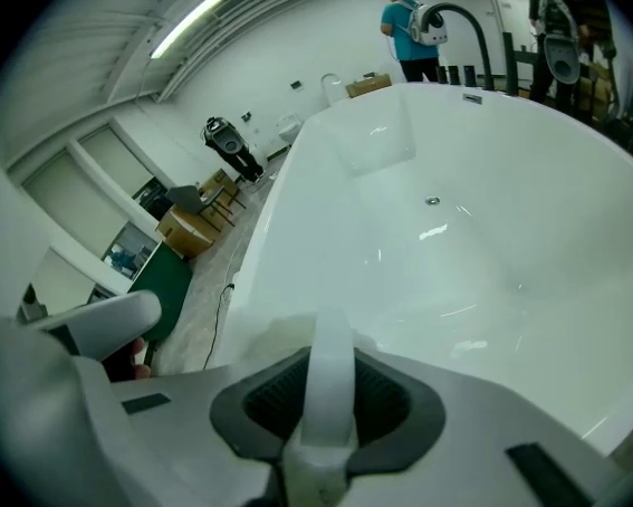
How far does the camera sit from the spot at pixel (x=280, y=247)?
236 mm.
Does the gap between the lens and the spot at pixel (x=271, y=340) exceed 300 mm? Return a boolean.
False
Which of the spot at pixel (x=342, y=162) and the spot at pixel (x=290, y=334) is at the front, depth-wise?
The spot at pixel (x=290, y=334).
What's the distance from my viewpoint to the spot at pixel (x=469, y=370)?
277 mm.
Tell me the distance between the camera and the spot at pixel (x=341, y=144).
1008 mm.
Is distance camera to the spot at pixel (x=447, y=321) smaller than 300 mm? Return a boolean.
False
